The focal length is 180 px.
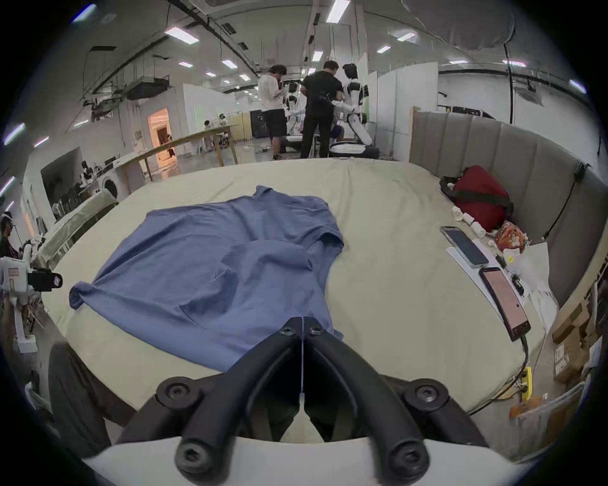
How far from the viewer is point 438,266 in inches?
10.84

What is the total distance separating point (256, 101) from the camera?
5.532m

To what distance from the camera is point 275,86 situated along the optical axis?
6.016 feet

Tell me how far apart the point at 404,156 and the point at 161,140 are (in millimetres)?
8407

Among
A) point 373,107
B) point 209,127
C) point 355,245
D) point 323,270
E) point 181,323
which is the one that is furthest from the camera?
point 209,127

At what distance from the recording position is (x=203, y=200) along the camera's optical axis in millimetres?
559

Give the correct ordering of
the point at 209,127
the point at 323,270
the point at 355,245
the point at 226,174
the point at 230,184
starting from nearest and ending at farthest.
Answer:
the point at 323,270
the point at 355,245
the point at 230,184
the point at 226,174
the point at 209,127

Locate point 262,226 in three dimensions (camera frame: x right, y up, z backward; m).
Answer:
(-0.089, 0.036, -0.372)

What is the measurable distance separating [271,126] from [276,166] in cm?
200.7

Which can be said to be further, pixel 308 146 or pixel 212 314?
pixel 308 146

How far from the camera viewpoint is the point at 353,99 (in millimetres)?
1713

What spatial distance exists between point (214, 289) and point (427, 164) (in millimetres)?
1053

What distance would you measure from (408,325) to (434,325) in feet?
0.147

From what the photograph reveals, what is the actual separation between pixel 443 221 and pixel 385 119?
3.412 metres

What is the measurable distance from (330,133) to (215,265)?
2513 mm

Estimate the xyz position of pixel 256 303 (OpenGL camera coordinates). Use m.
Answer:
(-0.063, -0.081, -0.227)

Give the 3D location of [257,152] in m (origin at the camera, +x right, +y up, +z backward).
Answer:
(-1.139, 2.228, -3.960)

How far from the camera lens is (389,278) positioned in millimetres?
266

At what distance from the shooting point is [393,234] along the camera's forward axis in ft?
1.165

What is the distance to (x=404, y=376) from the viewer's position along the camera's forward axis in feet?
0.488

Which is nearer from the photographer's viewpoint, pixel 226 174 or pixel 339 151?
pixel 226 174

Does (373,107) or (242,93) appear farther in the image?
(242,93)

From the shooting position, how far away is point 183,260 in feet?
1.011
